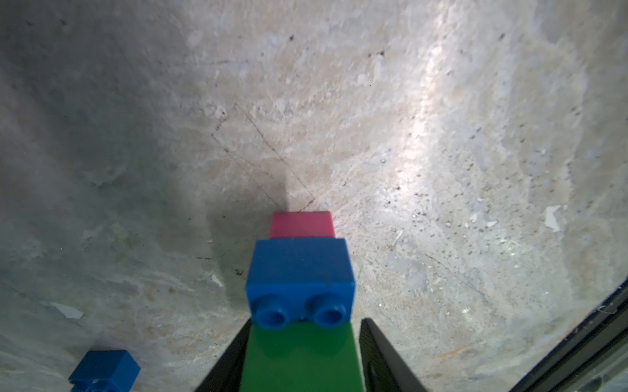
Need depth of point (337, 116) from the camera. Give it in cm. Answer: The camera is 9.5 cm from point (337, 116).
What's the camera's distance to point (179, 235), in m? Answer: Maybe 0.125 m.
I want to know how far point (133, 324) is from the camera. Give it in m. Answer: I'd estimate 0.166 m.
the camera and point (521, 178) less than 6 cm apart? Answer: No
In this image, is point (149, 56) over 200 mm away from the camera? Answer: No
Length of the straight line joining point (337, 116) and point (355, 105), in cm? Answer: The distance is about 0.8 cm.
